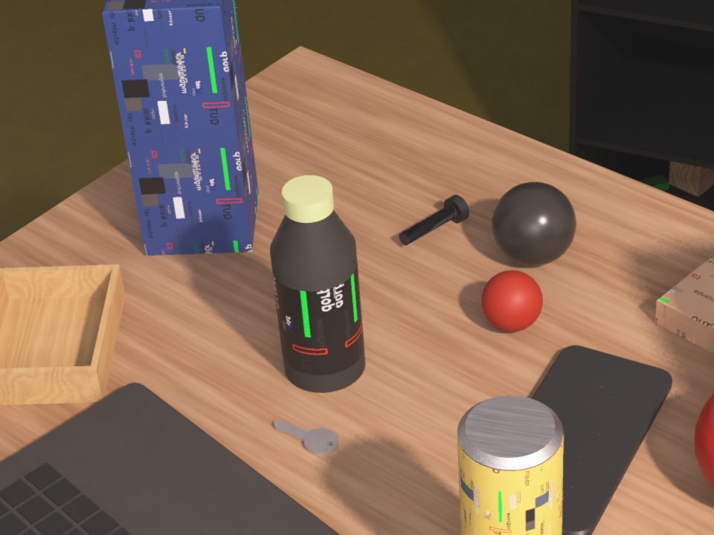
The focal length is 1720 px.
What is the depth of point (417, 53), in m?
2.892
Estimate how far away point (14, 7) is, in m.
3.099
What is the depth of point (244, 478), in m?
1.015
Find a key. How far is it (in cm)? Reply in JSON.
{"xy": [312, 438], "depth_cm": 104.9}
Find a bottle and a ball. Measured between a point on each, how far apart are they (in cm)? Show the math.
Bottle: pixel (317, 290), depth ≈ 103.4 cm
Ball: pixel (512, 301), depth ≈ 109.4 cm
Offset across the image ≈ 12.3 cm
Depth offset = 109.4 − 103.4 = 6.0 cm
Distance = √(offset across the image² + depth offset²) = √(12.3² + 6.0²) = 13.7 cm
